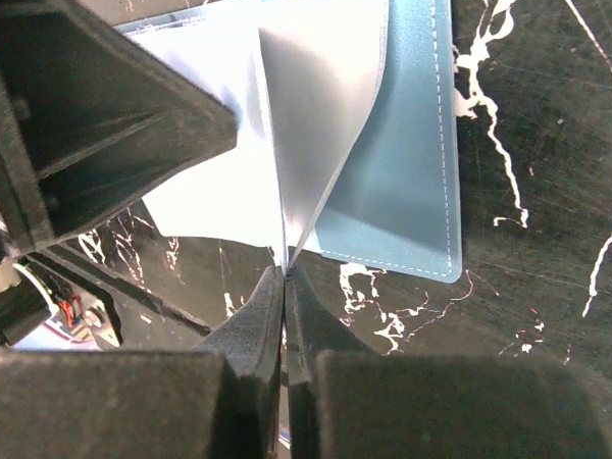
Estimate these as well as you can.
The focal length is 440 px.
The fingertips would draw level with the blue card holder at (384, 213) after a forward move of 2.7 centimetres.
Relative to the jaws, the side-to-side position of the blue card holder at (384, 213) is 3.8 centimetres to the right.
